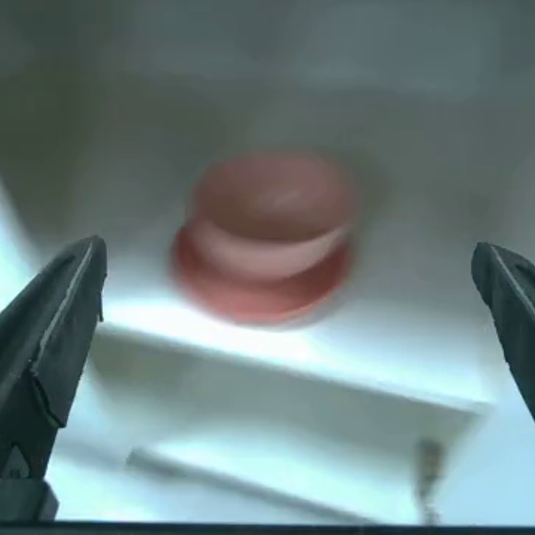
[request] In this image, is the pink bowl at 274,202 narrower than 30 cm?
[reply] yes
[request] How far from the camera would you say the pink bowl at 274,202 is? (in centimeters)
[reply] ~48.2 cm
